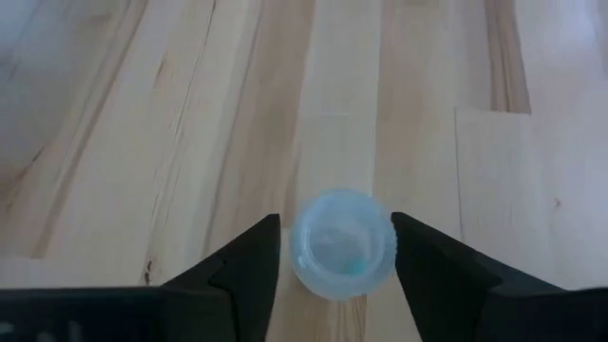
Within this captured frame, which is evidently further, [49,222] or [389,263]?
[49,222]

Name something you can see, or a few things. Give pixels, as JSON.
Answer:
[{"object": "pale bluish translucent bottle", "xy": [339, 244]}, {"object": "cap", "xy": [303, 249]}]

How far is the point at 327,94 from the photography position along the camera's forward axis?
17.9 centimetres

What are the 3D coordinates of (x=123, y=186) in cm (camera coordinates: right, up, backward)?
(-9.6, -0.6, -16.0)

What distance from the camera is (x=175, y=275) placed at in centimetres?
14.4

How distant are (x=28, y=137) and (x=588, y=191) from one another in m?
0.302

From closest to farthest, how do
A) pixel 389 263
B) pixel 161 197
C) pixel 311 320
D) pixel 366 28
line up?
pixel 389 263 → pixel 311 320 → pixel 161 197 → pixel 366 28

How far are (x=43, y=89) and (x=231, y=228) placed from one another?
147 mm

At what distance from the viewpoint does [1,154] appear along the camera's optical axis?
0.548ft

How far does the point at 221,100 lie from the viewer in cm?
17.8

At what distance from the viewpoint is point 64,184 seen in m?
0.160

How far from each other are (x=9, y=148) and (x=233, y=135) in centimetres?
12.4

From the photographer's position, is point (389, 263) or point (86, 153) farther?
point (86, 153)

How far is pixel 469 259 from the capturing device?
0.227 feet

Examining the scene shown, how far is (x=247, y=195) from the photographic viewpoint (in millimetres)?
157

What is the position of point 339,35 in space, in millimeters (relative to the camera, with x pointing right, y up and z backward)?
(21, 88, -194)

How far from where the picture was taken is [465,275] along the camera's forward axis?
0.063 meters

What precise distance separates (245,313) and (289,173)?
100 mm
